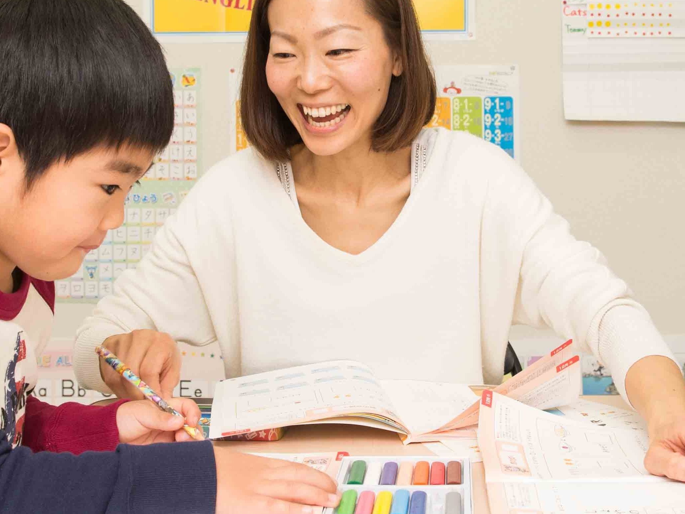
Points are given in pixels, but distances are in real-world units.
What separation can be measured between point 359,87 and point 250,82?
0.17 m

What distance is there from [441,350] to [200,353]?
1.17 meters

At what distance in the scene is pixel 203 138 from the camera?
2408 millimetres

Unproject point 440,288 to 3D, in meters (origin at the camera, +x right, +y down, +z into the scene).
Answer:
(0.14, 0.04, 1.39)

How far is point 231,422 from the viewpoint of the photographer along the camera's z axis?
1.01 meters

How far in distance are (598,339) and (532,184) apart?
306 millimetres

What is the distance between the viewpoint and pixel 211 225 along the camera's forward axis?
141cm

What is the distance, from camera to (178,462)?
783 mm

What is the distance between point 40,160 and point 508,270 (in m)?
0.76

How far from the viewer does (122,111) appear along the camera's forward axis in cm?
85

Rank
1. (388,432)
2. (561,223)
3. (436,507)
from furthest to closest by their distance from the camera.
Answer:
(561,223) > (388,432) > (436,507)

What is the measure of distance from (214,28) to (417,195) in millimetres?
1180

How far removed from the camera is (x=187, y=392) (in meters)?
2.53

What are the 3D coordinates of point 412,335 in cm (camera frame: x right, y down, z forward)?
(10, 11, 139)

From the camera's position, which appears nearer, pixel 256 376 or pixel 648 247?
pixel 256 376

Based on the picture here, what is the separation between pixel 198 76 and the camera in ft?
7.84

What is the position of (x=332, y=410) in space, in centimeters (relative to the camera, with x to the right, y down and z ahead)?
(-1, 15, 98)

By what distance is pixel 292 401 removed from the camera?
3.45 ft

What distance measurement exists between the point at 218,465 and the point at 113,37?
1.21 feet

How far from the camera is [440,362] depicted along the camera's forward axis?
140cm

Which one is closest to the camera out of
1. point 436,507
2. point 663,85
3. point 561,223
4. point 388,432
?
point 436,507

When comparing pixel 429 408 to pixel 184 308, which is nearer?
pixel 429 408

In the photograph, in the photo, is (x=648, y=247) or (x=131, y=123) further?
(x=648, y=247)
